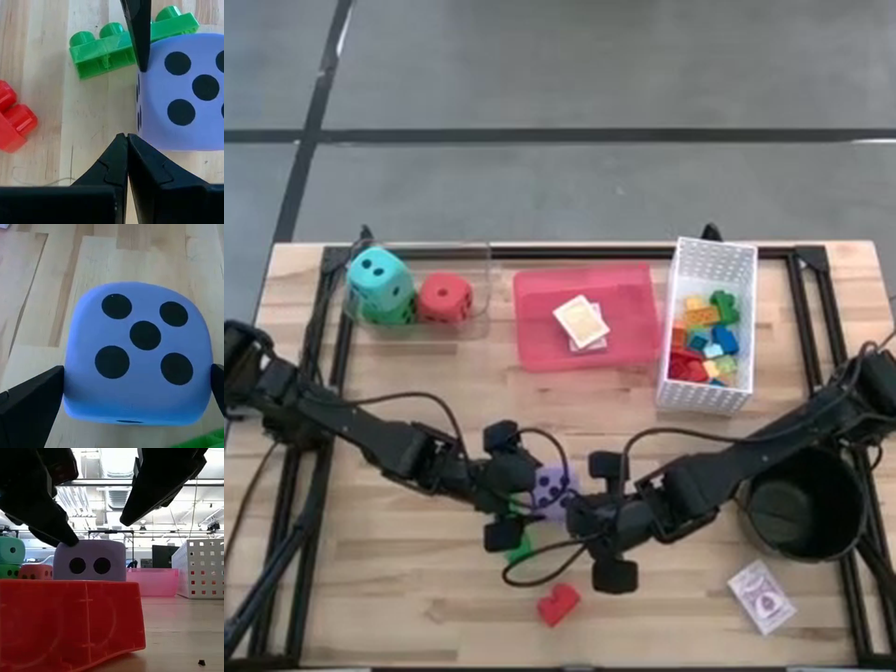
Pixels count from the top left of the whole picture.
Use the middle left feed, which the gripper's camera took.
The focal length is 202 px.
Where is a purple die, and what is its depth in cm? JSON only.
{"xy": [137, 354], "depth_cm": 10.3}
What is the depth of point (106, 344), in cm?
10.3
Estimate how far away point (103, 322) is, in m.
0.108
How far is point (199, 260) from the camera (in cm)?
24.4
